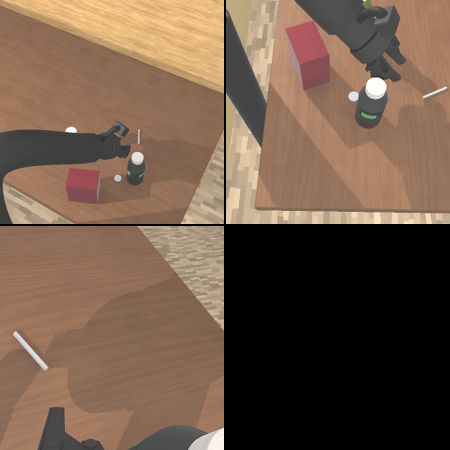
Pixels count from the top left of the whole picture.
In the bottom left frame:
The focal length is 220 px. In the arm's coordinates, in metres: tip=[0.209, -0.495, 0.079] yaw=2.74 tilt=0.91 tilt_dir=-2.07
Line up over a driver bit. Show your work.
Driver bit: at (31, 351)
Where the gripper would land if it went straight down: (30, 439)
Offset right in the image ≈ -0.011 m
Offset up in the image ≈ 0.074 m
Image right, in the arm's axes = (cos(yaw), sin(yaw)) = (cos(2.74), sin(2.74)) = (-0.920, 0.391)
Image up, in the arm's axes = (-sin(yaw), cos(yaw)) = (-0.391, -0.920)
Move = offset right × image right + offset up × image up = -0.011 × (-0.920, 0.391) + 0.074 × (-0.391, -0.920) = (-0.019, -0.072) m
Target = tip + move = (0.209, -0.495) + (-0.019, -0.072) = (0.190, -0.567) m
Distance to move = √((-0.019)² + (-0.072)²) = 0.074 m
Lined up before moving (within 0.02 m)? 0.074 ≥ 0.02, so no
